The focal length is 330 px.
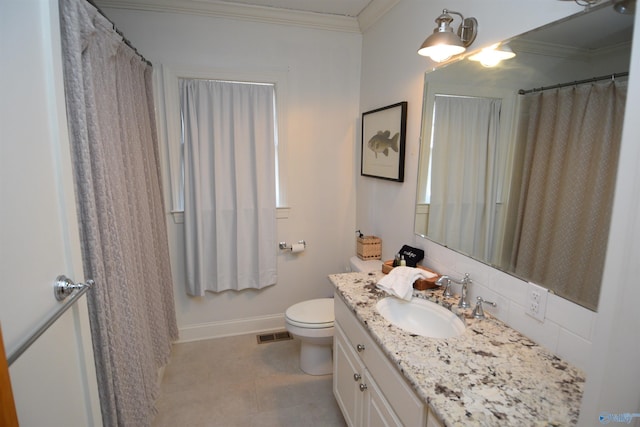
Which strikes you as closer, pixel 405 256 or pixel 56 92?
pixel 56 92

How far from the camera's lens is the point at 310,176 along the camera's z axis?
287 cm

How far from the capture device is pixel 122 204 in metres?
1.57

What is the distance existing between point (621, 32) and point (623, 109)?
0.23 m

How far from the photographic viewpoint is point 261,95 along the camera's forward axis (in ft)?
8.60

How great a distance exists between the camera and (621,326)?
23.2 inches

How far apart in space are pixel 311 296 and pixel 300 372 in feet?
2.50

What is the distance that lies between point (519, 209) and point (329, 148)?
70.7 inches

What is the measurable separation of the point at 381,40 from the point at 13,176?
7.59 ft

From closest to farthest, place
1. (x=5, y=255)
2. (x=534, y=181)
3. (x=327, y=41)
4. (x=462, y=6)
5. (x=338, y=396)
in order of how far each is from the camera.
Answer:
(x=5, y=255) → (x=534, y=181) → (x=462, y=6) → (x=338, y=396) → (x=327, y=41)

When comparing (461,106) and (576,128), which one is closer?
(576,128)

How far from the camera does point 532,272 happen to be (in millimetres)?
1259

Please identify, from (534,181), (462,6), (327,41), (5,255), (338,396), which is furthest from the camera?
(327,41)

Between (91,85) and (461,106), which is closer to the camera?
(91,85)

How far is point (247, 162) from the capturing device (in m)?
2.66

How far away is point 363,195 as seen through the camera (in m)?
2.84

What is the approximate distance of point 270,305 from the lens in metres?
2.97

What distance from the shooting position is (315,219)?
9.67 ft

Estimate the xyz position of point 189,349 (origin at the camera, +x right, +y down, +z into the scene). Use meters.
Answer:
(-1.07, 1.11, 2.69)

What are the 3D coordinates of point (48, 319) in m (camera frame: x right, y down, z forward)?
(-0.78, 0.30, 0.95)

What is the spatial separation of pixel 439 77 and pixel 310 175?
4.51 ft

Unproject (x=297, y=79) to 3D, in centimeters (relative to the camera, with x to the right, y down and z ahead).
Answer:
(-18, -110, 270)

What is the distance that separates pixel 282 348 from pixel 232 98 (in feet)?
6.70
